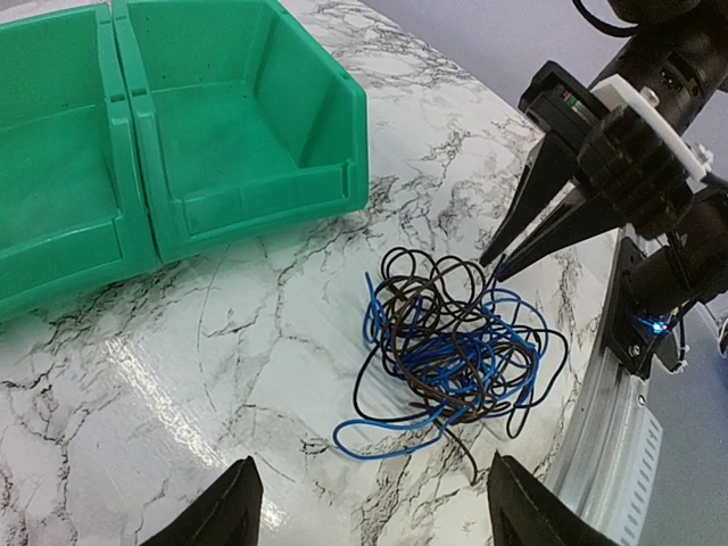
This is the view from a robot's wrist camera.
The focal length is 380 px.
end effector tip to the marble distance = 11.0cm.
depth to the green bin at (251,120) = 25.8cm.
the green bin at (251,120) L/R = Left.
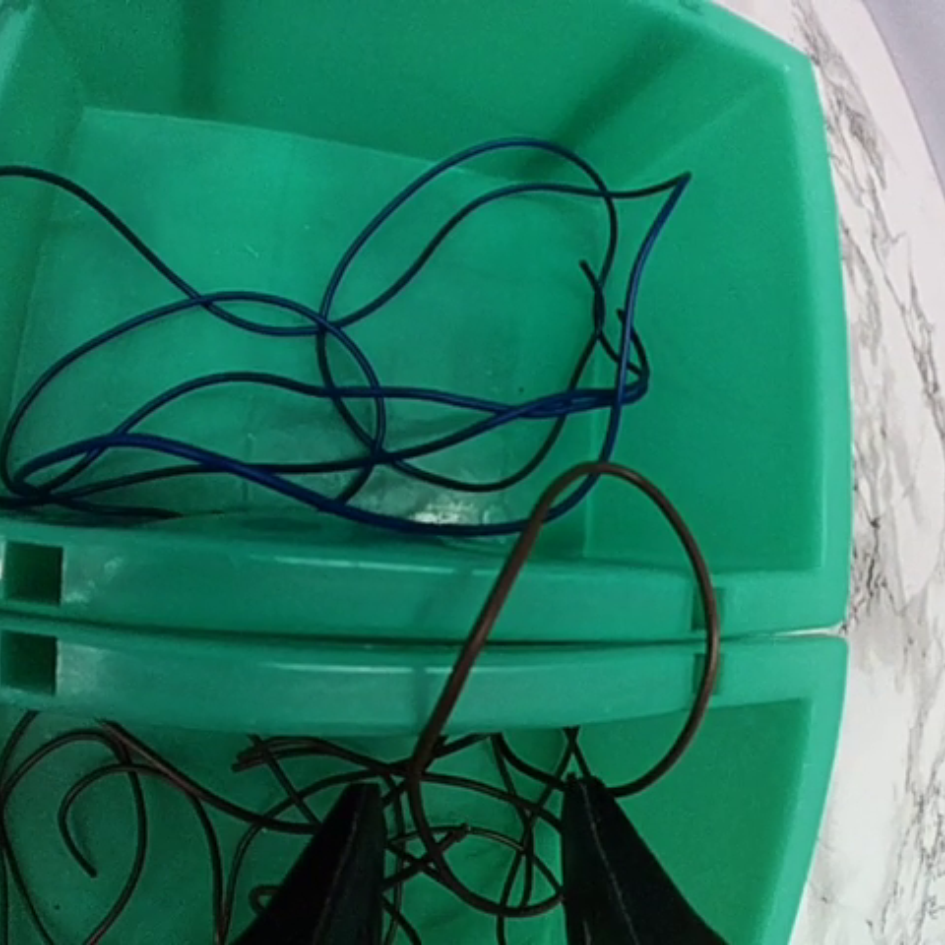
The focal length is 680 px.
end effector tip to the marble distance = 27.9cm.
